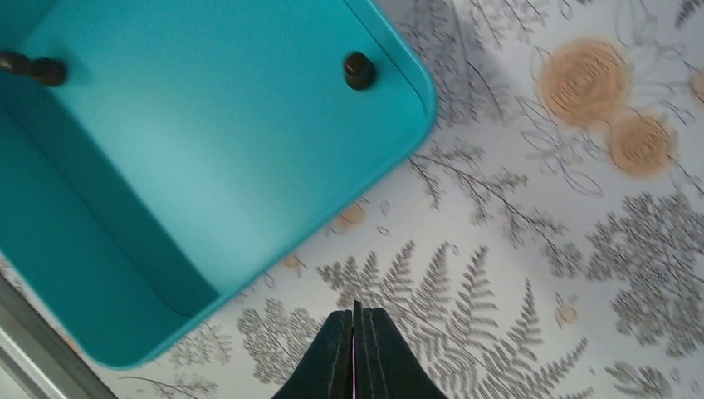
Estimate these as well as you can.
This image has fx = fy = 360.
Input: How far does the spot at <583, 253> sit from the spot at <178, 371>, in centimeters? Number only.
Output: 23.9
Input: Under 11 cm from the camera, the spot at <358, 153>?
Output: nope
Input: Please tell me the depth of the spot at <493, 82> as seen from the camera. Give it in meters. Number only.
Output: 0.175
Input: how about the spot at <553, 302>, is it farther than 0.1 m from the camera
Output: yep
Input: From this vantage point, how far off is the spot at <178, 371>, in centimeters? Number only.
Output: 21.6
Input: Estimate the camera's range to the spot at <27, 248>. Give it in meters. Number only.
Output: 0.165
